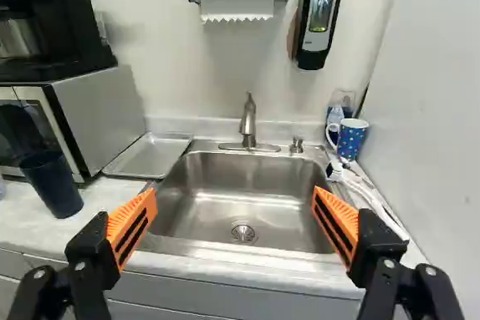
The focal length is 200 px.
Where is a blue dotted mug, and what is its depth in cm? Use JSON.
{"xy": [350, 137], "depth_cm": 67.9}
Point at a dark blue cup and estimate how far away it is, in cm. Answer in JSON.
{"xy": [53, 182], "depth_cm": 46.6}
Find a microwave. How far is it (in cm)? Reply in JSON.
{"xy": [99, 119], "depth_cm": 63.6}
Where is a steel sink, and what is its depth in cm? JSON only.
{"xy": [209, 218], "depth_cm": 77.5}
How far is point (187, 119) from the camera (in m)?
0.90
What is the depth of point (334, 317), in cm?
42.6
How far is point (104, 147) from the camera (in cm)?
66.5
